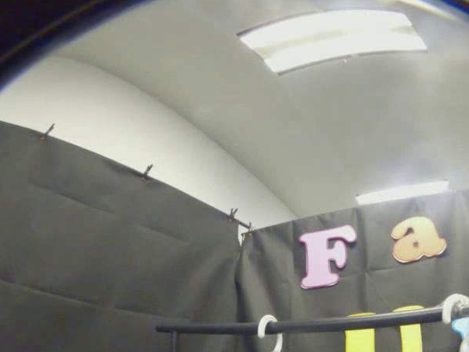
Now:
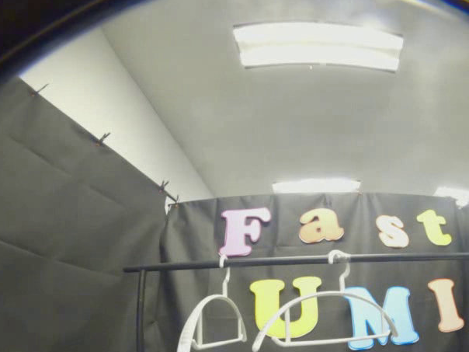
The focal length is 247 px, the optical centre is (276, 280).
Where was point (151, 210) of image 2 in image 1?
[222, 242]
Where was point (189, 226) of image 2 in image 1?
[265, 256]
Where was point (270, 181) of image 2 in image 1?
[354, 193]
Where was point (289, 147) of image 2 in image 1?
[362, 154]
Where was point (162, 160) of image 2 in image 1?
[228, 185]
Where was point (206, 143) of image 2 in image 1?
[275, 163]
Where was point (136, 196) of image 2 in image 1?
[200, 228]
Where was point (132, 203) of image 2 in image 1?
[197, 237]
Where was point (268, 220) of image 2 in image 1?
[353, 239]
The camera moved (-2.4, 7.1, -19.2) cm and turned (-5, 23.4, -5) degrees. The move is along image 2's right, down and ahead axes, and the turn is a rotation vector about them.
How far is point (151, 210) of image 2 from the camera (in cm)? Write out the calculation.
Match in image 1: (222, 242)
Lens distortion: too large to triangulate
Estimated depth ≈ 123.0 cm
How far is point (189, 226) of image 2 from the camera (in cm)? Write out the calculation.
Match in image 1: (265, 256)
Lens distortion: too large to triangulate
Estimated depth ≈ 130.3 cm
